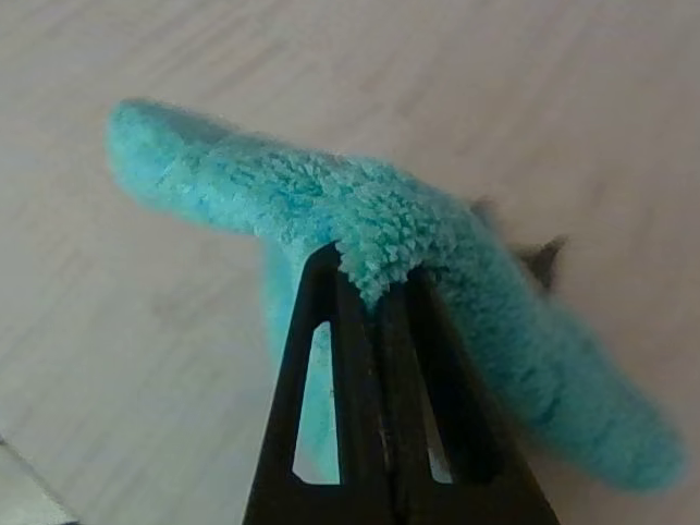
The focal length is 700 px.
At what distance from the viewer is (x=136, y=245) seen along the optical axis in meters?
0.251

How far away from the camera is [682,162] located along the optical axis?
263 mm

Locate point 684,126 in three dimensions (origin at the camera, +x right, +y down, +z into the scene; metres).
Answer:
(0.124, -0.050, 0.270)

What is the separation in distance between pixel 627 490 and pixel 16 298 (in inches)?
8.35

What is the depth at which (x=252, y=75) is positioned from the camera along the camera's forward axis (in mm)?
286

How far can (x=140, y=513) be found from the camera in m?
0.208

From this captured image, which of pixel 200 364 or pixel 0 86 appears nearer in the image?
pixel 200 364

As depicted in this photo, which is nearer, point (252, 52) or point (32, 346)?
point (32, 346)

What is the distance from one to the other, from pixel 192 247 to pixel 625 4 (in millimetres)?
204

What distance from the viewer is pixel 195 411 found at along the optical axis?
0.223 meters

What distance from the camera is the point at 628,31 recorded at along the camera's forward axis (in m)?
0.293

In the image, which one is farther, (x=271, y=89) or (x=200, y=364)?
(x=271, y=89)

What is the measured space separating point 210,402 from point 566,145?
16.0cm

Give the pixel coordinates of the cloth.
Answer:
(572, 382)

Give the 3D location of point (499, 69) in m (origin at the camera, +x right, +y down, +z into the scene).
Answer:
(0.058, -0.076, 0.285)

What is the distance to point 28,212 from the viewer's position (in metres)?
0.258

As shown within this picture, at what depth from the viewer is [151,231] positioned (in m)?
0.253

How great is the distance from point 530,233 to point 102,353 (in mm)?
154
